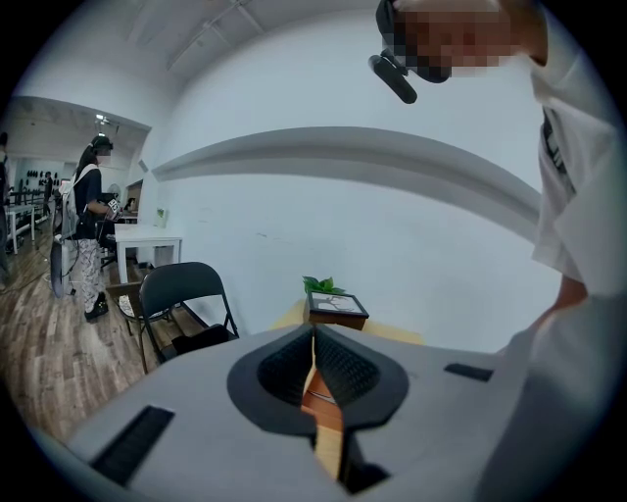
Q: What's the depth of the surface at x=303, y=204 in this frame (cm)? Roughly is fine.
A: I'd say 71 centimetres.
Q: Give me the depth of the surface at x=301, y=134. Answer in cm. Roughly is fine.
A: The depth is 57 centimetres.
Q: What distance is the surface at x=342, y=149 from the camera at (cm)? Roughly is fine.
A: Somewhere near 62 centimetres.
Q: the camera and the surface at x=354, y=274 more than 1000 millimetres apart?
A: Nope
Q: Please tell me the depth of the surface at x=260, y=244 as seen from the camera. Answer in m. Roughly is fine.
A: Roughly 0.82 metres from the viewpoint.
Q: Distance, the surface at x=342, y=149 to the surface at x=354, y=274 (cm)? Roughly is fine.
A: Straight line: 59 centimetres.
